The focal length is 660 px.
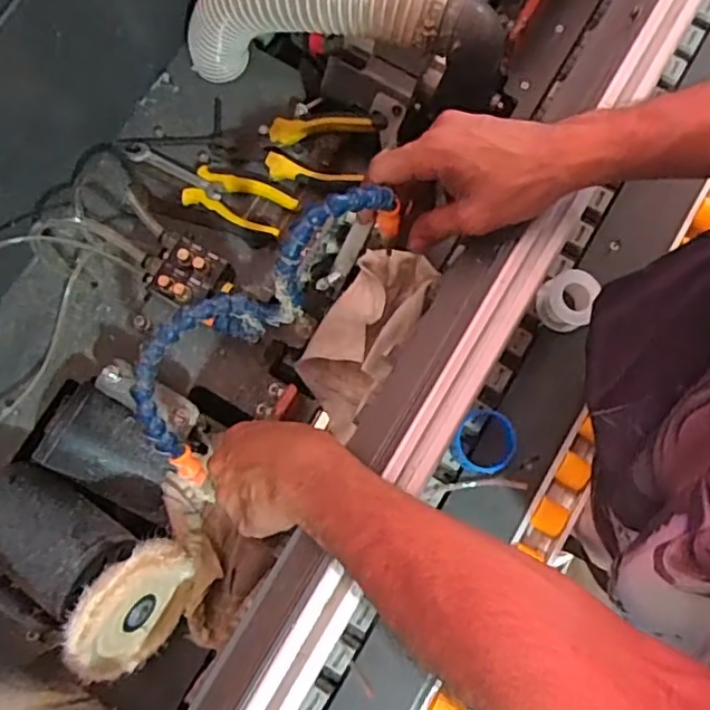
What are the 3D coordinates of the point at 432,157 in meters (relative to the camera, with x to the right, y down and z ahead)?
(0.050, -0.128, 0.428)

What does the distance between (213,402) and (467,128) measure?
0.311 meters

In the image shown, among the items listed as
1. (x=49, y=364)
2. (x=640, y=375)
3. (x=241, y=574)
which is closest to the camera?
(x=640, y=375)

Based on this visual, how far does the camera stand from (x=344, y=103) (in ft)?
2.009

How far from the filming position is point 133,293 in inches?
23.56

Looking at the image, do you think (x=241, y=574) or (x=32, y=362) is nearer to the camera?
(x=241, y=574)

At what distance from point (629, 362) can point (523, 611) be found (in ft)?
0.661

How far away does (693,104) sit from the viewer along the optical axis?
0.377 meters

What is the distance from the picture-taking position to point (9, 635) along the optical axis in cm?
47.4

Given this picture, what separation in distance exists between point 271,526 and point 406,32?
15.11 inches

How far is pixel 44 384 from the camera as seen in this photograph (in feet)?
1.900

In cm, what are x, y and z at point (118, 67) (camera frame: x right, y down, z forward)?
(-22.2, -27.0, 62.0)

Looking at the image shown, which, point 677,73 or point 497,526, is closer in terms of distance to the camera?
point 497,526

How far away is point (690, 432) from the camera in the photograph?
1.082 feet

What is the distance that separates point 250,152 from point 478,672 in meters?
0.483

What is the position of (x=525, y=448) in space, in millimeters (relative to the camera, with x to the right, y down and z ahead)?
(144, 79, 559)

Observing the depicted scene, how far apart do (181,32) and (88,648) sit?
1.740 feet

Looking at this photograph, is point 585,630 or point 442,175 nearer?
point 585,630

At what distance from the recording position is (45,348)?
0.584m

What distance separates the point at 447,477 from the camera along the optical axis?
563 mm

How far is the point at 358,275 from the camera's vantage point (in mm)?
533

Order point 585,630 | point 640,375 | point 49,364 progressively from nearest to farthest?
point 585,630, point 640,375, point 49,364

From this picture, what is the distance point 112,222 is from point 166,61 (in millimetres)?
168
